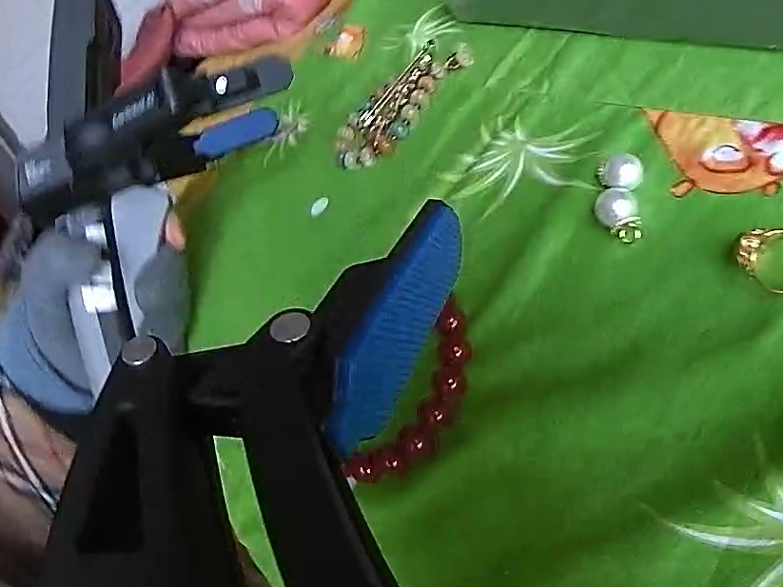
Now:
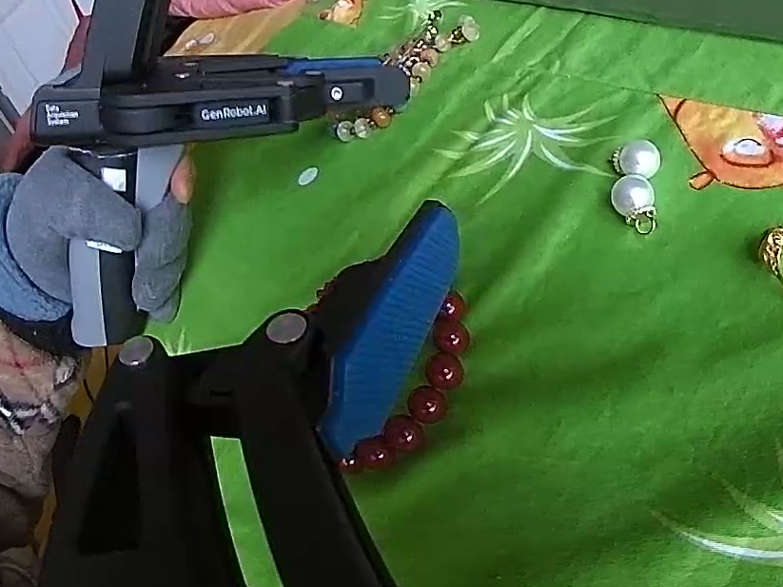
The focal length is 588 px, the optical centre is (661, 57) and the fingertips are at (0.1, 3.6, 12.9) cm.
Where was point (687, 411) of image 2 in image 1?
[670, 409]
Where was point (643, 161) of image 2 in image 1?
[626, 173]
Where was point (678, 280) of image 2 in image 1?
[661, 285]
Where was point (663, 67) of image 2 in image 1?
[645, 80]
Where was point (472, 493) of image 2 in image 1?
[474, 496]
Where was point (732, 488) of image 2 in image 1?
[714, 481]
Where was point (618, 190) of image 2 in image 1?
[602, 203]
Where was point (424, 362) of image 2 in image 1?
[430, 374]
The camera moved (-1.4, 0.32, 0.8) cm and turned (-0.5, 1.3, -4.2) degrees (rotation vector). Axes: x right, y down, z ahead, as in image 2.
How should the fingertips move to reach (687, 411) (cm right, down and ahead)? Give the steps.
Match in image 1: (670, 409)
Lens distortion: too large to triangulate
Estimated depth ≈ 12.9 cm
Right of the camera ≈ 0.7 cm
Down from the camera ≈ 9.0 cm
From the fingertips = (right, down, depth) - fingertips = (0.7, 9.0, 12.9) - (0.1, 3.6, 12.9) = (0.6, 5.4, 0.0) cm
Between the fingers? no
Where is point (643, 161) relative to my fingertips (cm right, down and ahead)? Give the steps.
Match in image 1: (626, 173)
Lens distortion: small
With the camera's turn undone = (626, 173) rotated by (0.5, -1.3, 4.2) degrees = (604, 165)
Shift in x = 604 - 643 = -39 px
Pixels from centre = 604 - 661 = -57 px
Depth = (focal length * move right - pixels from centre * move ahead) / shift = (588 * (-1.4) - (-57) * 0.8) / (-39) = (-823.2 - (-45.6)) / (-39) = -777.6 / (-39) = 19.9 cm
Right of the camera = (x - centre x) * depth / focal length = (643 - 661) * 19.9 / 588 = -0.6 cm
Down from the camera = (y - centre y) * depth / focal length = (161 - 57) * 19.9 / 588 = 3.5 cm
From the fingertips = (right, down, depth) - fingertips = (-0.6, 3.5, 19.9) - (0.1, 3.6, 12.9) = (-0.7, -0.1, 7.0) cm
Between the fingers? no
